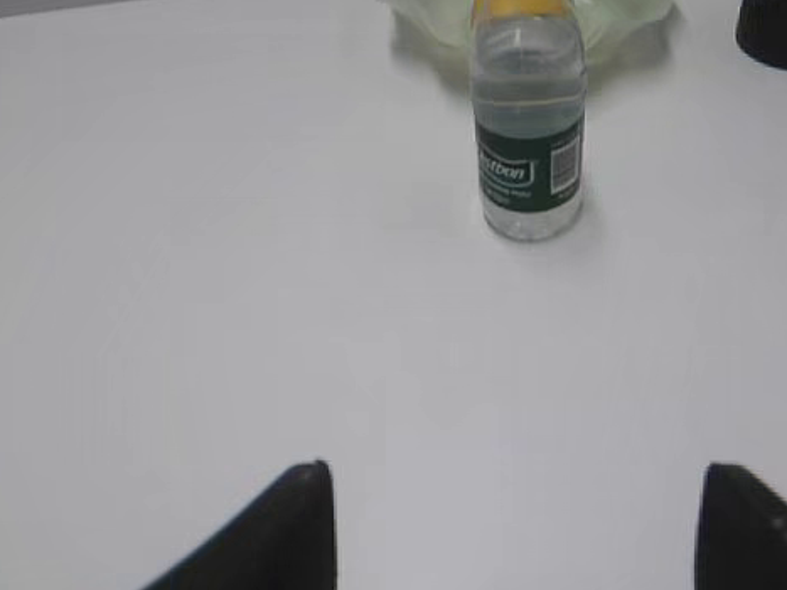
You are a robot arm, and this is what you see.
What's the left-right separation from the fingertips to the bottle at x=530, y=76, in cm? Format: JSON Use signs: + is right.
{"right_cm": 1.3}
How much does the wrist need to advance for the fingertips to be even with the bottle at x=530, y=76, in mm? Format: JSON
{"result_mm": 303}
